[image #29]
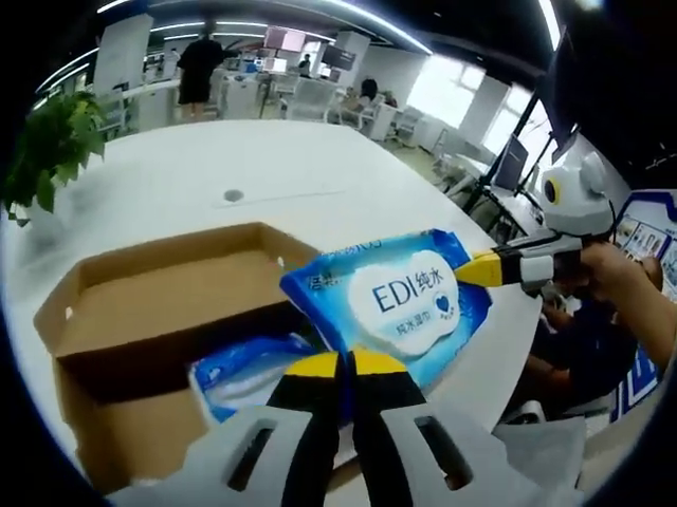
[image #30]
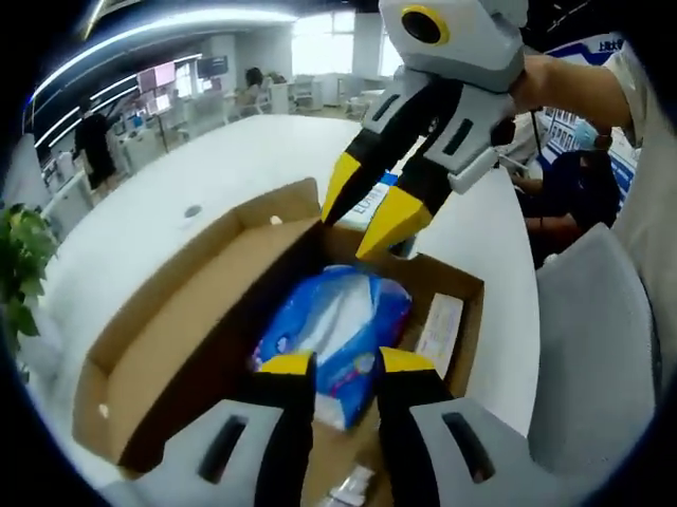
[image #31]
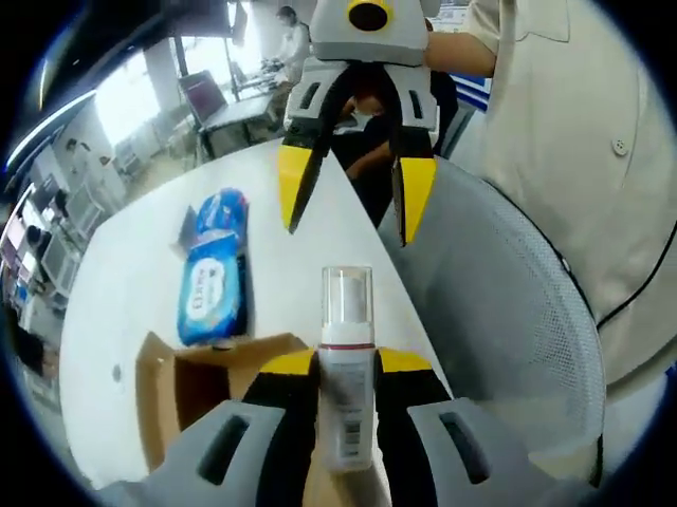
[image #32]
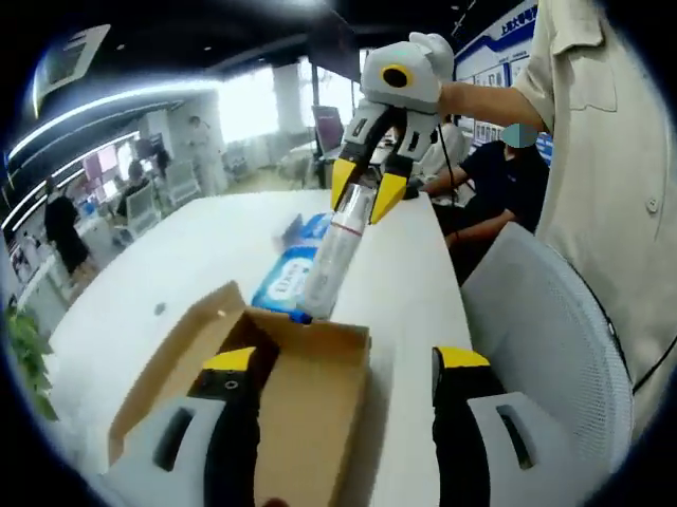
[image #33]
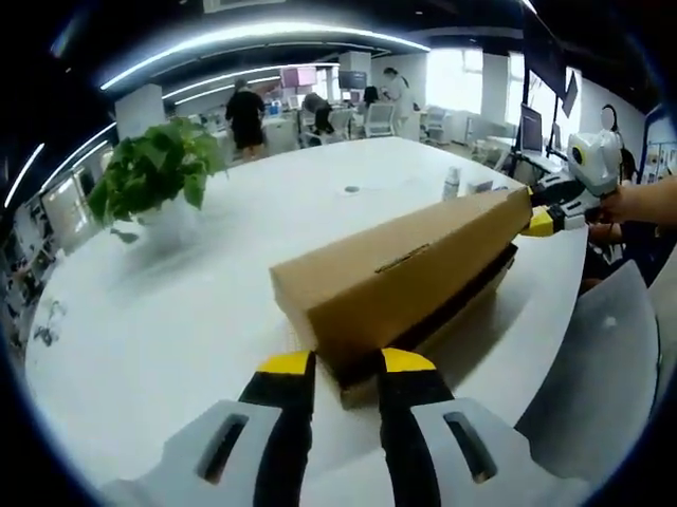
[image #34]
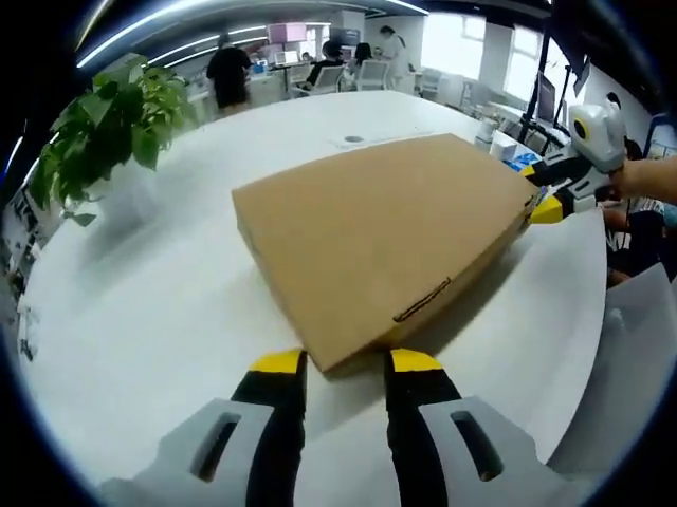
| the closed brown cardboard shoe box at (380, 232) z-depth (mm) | 130 |
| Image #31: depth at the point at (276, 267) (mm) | 352 |
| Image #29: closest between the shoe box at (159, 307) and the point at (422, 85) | shoe box at (159, 307) |
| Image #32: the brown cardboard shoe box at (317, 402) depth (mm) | 226 |
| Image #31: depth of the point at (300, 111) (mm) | 106 |
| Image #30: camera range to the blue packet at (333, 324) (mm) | 169 |
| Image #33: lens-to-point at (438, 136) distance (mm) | 4107 |
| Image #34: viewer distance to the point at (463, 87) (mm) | 3285 |
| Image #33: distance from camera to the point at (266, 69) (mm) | 4030 |
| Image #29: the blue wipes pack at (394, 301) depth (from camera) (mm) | 145 |
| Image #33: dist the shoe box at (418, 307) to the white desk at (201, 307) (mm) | 333 |
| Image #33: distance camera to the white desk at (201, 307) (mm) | 298 |
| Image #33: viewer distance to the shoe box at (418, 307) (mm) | 122 |
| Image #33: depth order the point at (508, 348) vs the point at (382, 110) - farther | point at (382, 110) |
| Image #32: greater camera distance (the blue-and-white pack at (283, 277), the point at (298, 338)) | blue-and-white pack at (283, 277) |
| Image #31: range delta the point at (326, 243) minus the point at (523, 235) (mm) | 185 |
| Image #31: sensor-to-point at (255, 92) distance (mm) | 1406 |
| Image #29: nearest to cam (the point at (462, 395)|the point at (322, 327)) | point at (322, 327) |
